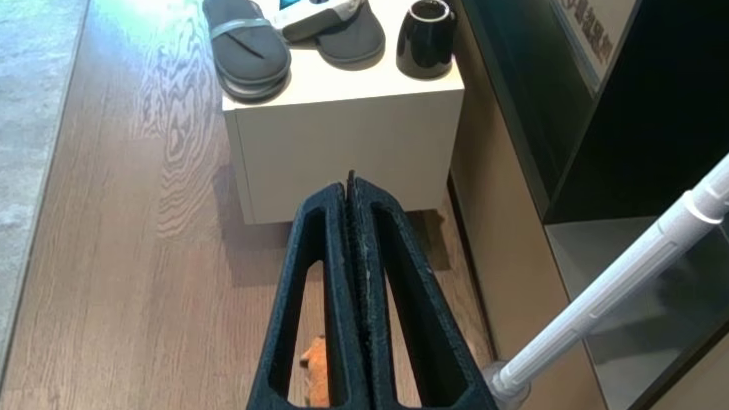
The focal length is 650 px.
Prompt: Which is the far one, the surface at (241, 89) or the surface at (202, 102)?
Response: The surface at (202, 102)

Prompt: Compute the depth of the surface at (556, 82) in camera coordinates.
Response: About 85.3 cm

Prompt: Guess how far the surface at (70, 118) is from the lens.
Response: About 154.2 cm

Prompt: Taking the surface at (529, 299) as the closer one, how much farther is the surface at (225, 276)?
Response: About 30.0 cm

